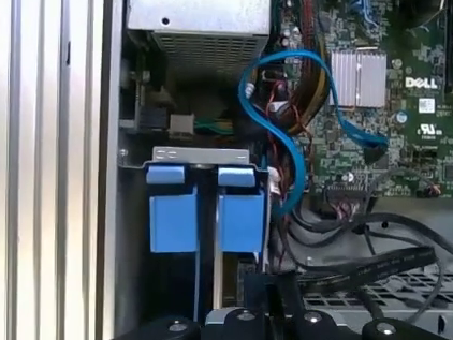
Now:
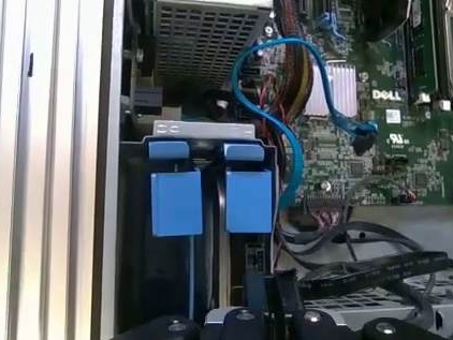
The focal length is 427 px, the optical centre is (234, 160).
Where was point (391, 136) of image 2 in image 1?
[422, 127]
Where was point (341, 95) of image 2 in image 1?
[369, 85]
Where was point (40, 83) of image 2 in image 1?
[75, 72]
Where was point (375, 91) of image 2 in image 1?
[408, 79]
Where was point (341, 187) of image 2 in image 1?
[365, 178]
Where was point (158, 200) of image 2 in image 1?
[156, 220]
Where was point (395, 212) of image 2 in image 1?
[421, 204]
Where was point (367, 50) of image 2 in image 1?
[403, 35]
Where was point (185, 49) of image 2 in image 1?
[195, 59]
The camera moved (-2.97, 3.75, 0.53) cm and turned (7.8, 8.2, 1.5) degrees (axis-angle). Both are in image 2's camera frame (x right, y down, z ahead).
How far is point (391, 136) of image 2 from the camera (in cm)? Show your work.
Match in image 1: (422, 127)
Lens distortion: small
Corrected for the turn = (422, 127) rotated by (-7.8, -8.2, -1.5) degrees = (352, 182)
Shift in y = 182 - 136 = 46 px
Pixels from centre = 182 - 160 = 22 px
Depth = (focal length * move down - pixels from centre * move ahead) / shift = (427 * 3.75 - 22 * 0.53) / 46 = (1601.25 - 11.66) / 46 = 1589.59 / 46 = 34.6 cm
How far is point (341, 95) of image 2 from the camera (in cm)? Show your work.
Match in image 1: (369, 85)
Lens distortion: small
Corrected for the turn = (369, 85) rotated by (-7.8, -8.2, -1.5) degrees = (302, 143)
Shift in y = 143 - 95 = 48 px
Pixels from centre = 143 - 160 = -17 px
Depth = (focal length * move down - pixels from centre * move ahead) / shift = (427 * 3.75 - (-17) * 0.53) / 48 = (1601.25 - (-9.01)) / 48 = 1610.26 / 48 = 33.5 cm
